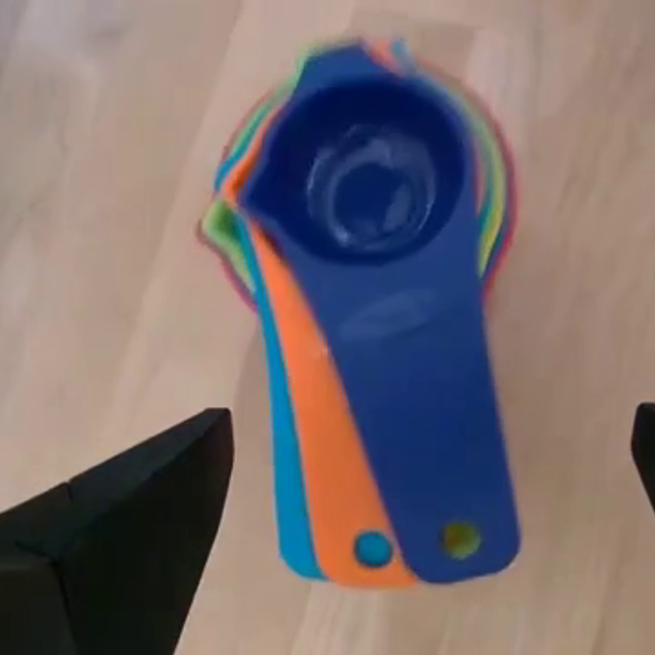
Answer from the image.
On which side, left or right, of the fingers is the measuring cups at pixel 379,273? Left.
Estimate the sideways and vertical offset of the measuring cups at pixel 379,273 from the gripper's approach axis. Left: 1.1 cm, up: 2.1 cm.
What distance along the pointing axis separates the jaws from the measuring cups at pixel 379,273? 3.9 cm.
